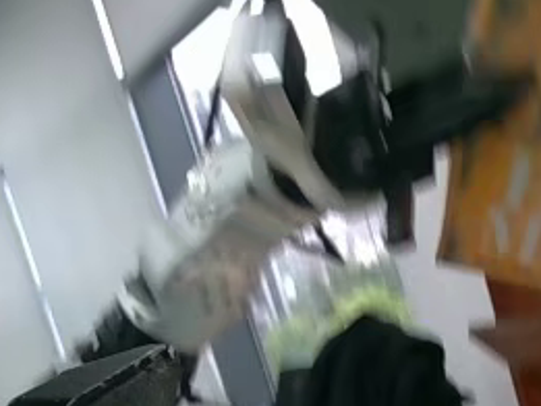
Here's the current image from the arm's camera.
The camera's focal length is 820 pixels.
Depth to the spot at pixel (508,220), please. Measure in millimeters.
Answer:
Maybe 368 mm.
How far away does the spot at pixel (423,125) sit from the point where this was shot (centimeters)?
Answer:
Roughly 35.2 cm from the viewpoint.
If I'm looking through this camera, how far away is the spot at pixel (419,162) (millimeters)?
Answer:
Somewhere near 362 mm.
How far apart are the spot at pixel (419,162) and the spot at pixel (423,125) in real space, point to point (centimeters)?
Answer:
It's about 1.8 cm.
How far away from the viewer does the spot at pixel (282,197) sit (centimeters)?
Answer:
I'd say 42.2 cm.
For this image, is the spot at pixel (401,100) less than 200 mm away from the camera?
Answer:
no
